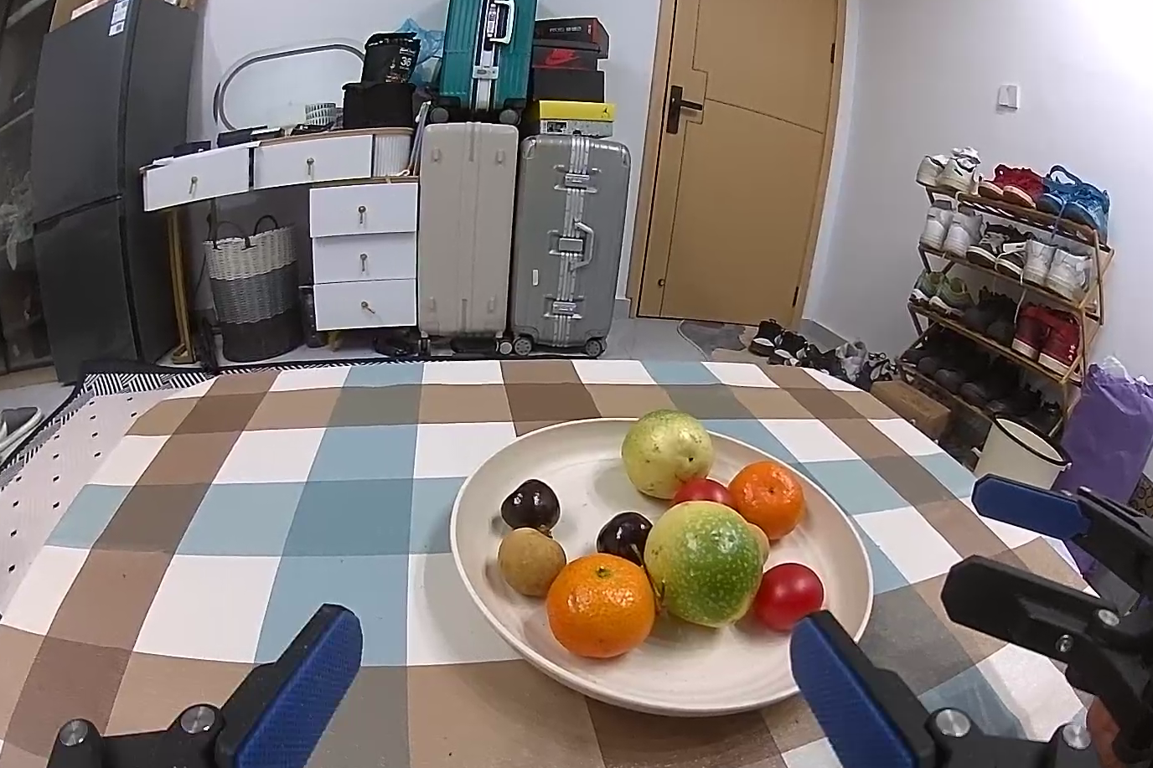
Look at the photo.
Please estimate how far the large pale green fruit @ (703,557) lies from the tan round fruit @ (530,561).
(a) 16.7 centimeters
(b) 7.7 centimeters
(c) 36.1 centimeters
(b) 7.7 centimeters
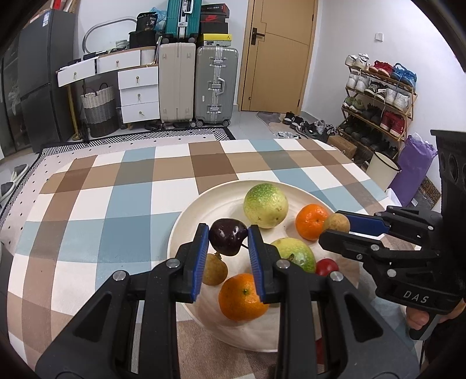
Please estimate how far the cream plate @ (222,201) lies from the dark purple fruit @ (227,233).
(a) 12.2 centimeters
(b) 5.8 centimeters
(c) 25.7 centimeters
(a) 12.2 centimeters
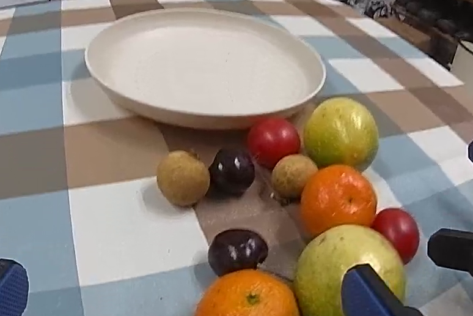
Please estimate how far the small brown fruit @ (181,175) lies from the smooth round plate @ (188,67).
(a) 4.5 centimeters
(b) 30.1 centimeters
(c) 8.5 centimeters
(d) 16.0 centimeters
(d) 16.0 centimeters
